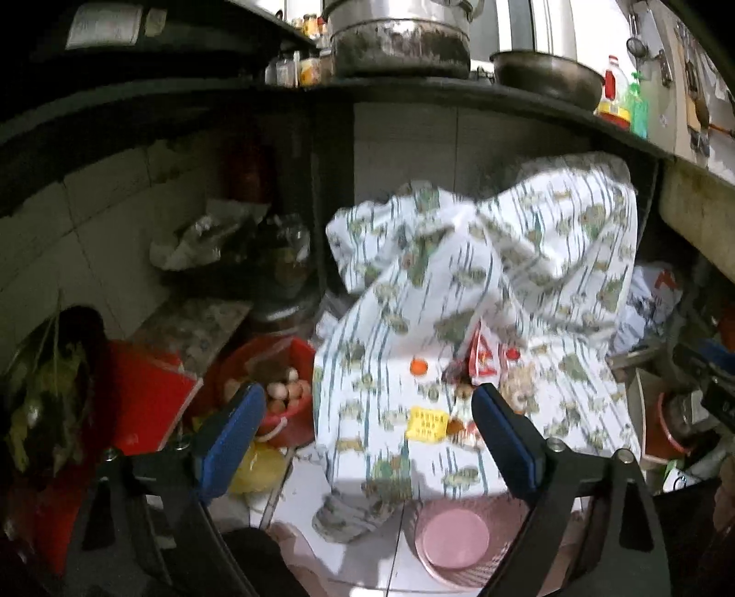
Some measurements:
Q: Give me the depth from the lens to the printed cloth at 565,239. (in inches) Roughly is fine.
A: approx. 16 in
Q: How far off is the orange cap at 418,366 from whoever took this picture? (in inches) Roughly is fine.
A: approx. 18 in
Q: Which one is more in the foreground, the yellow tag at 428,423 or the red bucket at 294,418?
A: the yellow tag
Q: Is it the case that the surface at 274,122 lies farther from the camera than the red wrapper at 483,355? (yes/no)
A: yes
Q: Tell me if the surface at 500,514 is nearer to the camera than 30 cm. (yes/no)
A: no
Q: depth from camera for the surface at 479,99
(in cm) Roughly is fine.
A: approx. 39 cm
